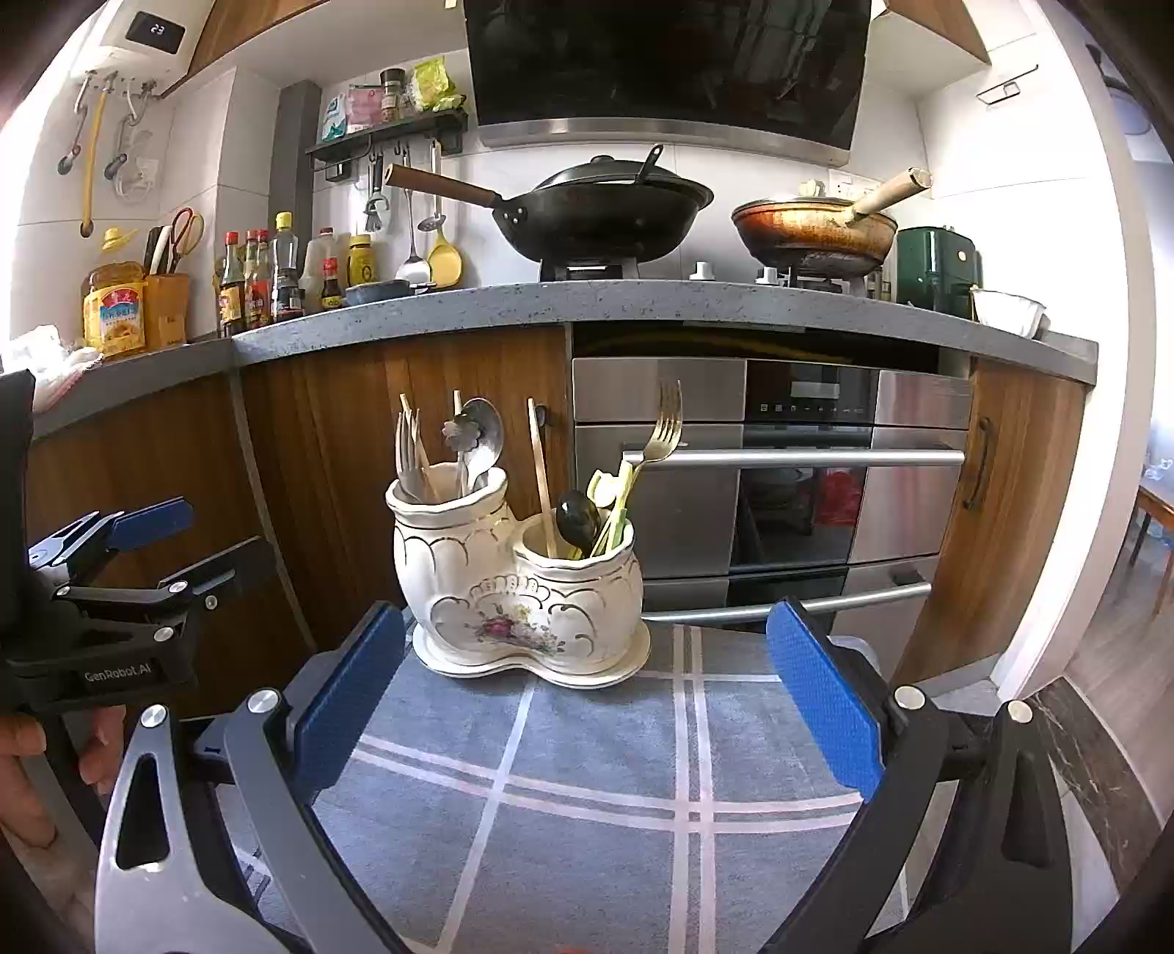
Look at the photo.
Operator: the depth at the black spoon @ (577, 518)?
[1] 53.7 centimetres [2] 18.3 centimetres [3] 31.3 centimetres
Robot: 3
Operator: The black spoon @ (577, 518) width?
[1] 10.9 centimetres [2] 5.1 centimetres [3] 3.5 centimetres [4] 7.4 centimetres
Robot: 3
